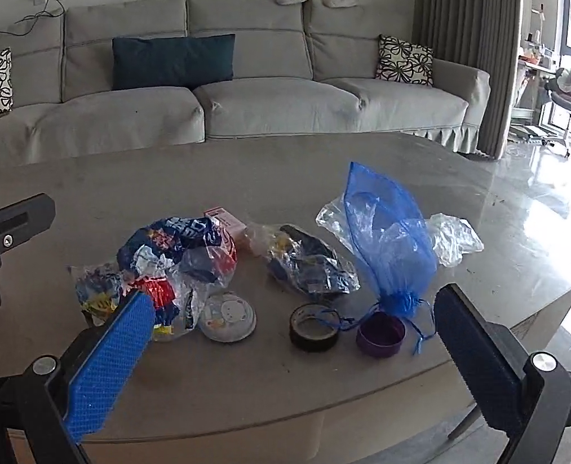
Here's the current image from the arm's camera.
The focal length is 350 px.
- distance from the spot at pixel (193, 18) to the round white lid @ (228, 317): 194.7 cm
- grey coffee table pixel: (194, 181)
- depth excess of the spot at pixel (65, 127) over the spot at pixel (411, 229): 77.2 cm
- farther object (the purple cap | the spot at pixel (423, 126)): The spot at pixel (423, 126)
